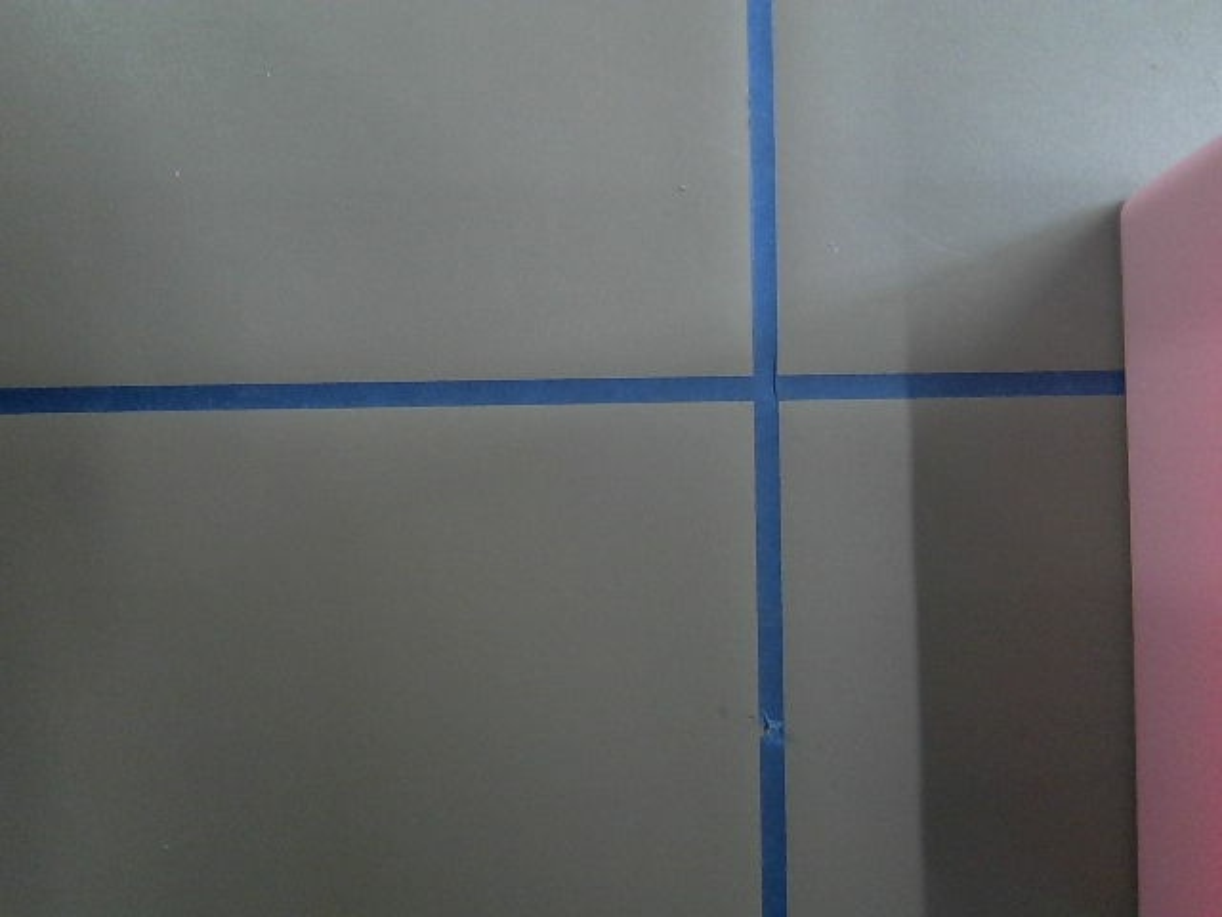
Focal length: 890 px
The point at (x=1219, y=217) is 66 mm above the table.
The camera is 353 mm above the table.
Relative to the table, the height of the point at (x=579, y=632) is 0 mm.
